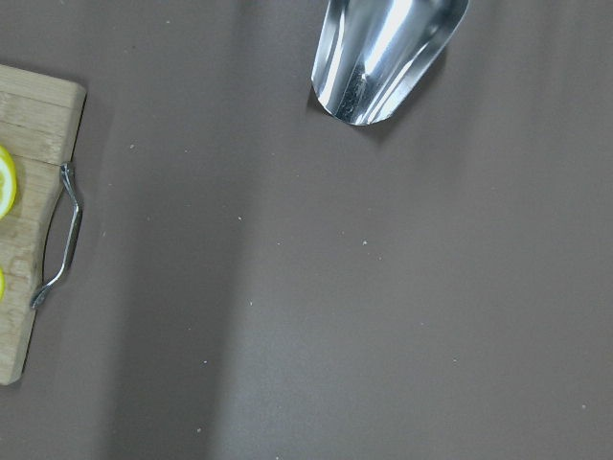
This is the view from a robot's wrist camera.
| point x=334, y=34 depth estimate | 333 millimetres |
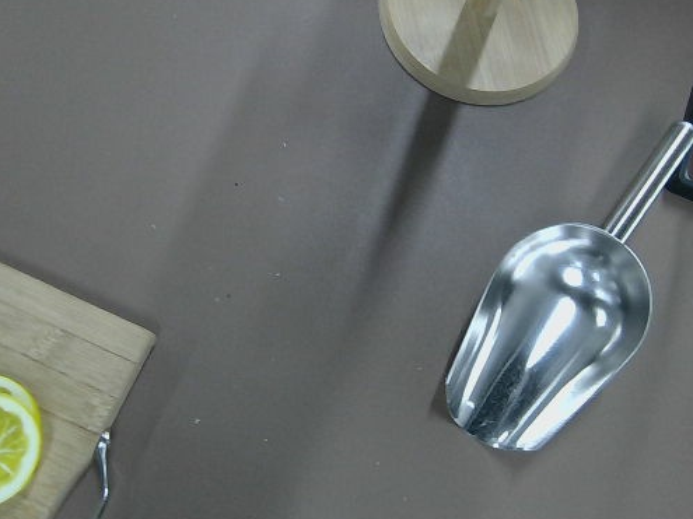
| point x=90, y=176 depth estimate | 427 millimetres |
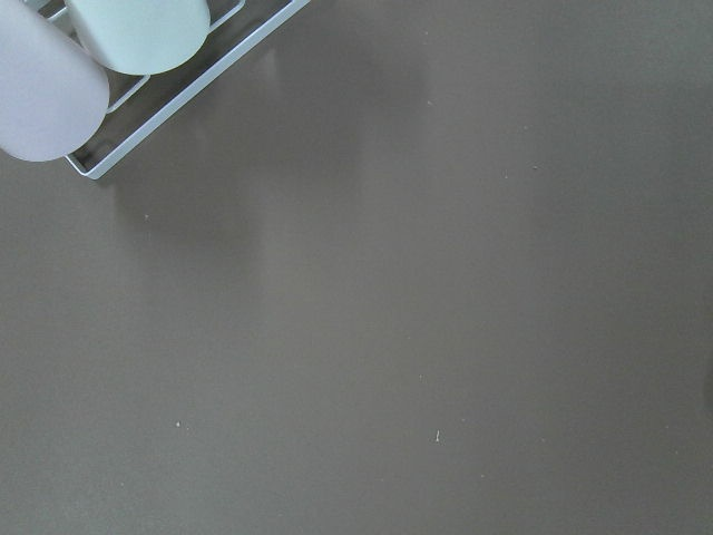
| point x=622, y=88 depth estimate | 377 millimetres |
